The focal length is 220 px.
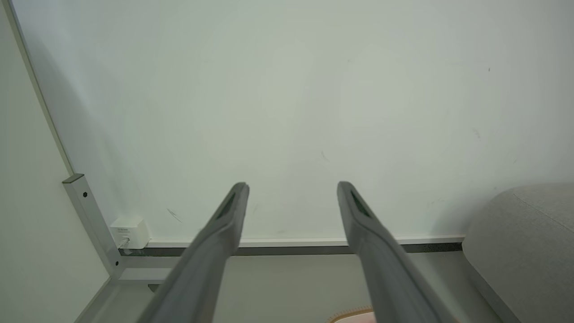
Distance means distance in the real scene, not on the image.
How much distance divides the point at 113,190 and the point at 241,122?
0.48m

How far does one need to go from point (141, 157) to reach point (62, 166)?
0.590ft

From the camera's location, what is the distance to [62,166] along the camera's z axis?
476mm

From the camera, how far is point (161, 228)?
29.18 inches

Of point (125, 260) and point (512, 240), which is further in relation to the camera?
point (125, 260)

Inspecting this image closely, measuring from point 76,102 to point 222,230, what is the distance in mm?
762

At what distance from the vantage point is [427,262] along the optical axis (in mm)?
745

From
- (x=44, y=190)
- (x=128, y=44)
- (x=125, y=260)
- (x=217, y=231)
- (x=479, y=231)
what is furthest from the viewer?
(x=125, y=260)

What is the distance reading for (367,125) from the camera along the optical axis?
1.952 ft

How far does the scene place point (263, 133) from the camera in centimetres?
60.2

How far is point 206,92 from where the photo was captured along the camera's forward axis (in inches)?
21.78

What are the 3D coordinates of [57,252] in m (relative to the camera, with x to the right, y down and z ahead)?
(-0.508, 0.177, 0.451)

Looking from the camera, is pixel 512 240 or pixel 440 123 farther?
pixel 440 123

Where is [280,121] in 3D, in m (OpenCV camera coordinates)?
(-0.022, -0.135, 0.587)

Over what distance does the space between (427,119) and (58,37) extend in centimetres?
96.6

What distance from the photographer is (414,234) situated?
768 millimetres

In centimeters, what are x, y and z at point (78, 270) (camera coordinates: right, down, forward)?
(-51.1, 24.2, 50.5)

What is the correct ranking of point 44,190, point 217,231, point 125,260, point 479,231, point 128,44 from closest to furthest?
point 217,231
point 44,190
point 128,44
point 479,231
point 125,260

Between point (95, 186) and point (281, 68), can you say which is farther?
point (95, 186)

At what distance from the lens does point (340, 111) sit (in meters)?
0.58

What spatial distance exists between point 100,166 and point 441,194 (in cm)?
106.5

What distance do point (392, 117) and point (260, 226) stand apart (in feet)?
1.72

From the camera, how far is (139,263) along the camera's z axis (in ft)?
2.41
